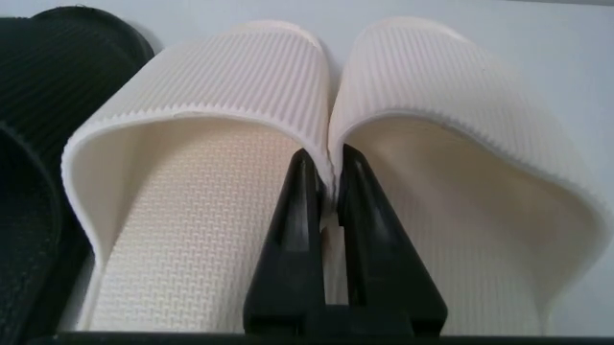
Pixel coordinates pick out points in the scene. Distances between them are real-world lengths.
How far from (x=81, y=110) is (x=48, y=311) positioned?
85 mm

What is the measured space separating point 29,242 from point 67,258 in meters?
0.016

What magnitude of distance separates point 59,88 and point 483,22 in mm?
272

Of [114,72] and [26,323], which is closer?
[26,323]

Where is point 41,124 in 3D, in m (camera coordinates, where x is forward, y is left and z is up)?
(0.122, 0.104, 0.018)

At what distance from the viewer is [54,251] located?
128 mm

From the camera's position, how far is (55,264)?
12.7 centimetres

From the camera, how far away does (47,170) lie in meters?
0.116

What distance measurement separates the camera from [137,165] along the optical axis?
0.145m

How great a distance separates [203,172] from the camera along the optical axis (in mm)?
148

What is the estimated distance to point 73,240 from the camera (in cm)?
13.3

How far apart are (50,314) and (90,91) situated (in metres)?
0.099

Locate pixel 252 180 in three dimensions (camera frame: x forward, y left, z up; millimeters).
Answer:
(145, 25, -5)

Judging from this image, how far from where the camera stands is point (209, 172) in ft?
0.488

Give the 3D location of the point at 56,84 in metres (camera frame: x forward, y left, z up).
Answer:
(0.137, 0.110, 0.038)

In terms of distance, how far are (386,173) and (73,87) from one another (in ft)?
0.487

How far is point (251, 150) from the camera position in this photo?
147mm

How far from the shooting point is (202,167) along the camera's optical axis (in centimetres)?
15.0

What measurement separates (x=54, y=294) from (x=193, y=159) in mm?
79
